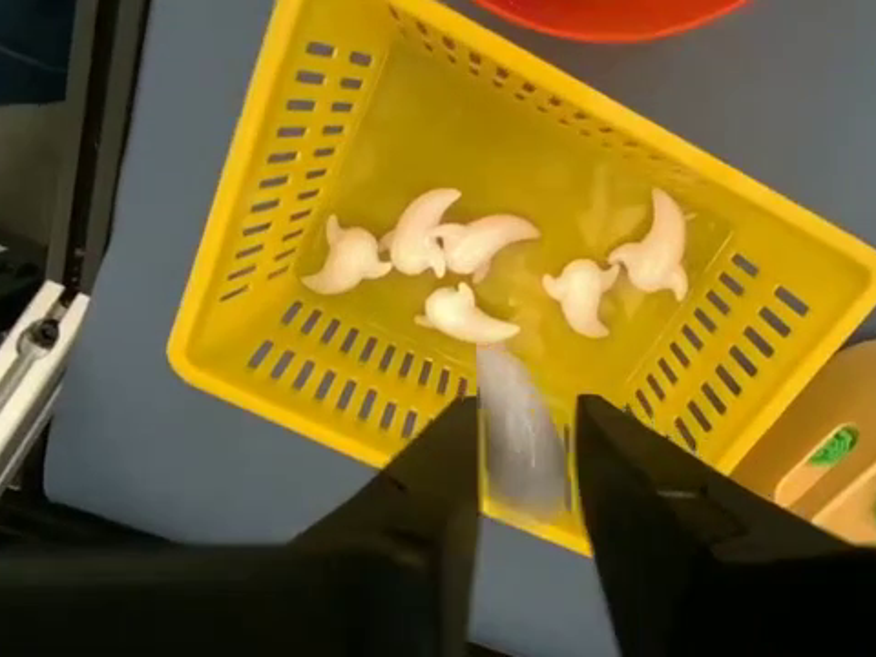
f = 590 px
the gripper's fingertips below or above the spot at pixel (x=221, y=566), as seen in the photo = above
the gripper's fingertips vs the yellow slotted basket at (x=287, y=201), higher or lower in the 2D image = lower
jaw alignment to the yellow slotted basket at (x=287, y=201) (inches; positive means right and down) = -2.5, -1.2
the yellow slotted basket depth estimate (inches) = 6.6
